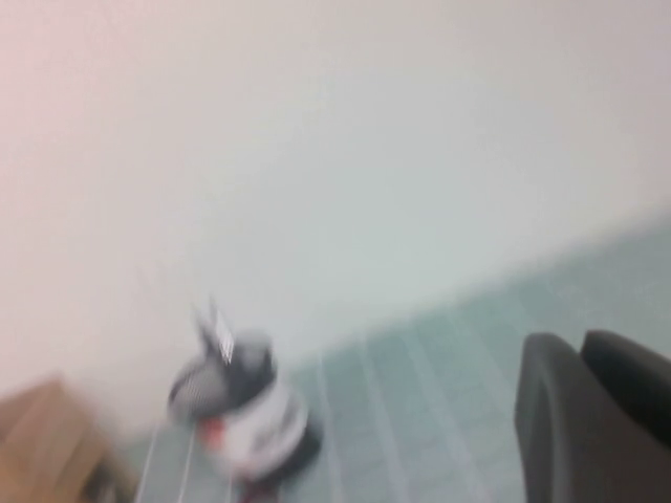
Operator: the depth at the surface at 152,133? [centimeters] Round it. Just the number.
Robot: 55
Operator: Work out whether the surface at 532,285 or the surface at 223,346 is the more distant one.
Robot: surface at 532,285
Operator: Say the depth of the surface at 397,270. [centimeters] Round it. Just the number.
Robot: 62
Operator: What's the z-distance of the surface at 346,81 from the camera? [centimeters] Round it. Just the number.
Robot: 54
Operator: How far does the camera sit from the surface at 82,444? [centimeters] Round it. Just the number.
Robot: 51
Operator: How far does the camera sit from the surface at 261,272? [centimeters] Round it. Just the number.
Robot: 61
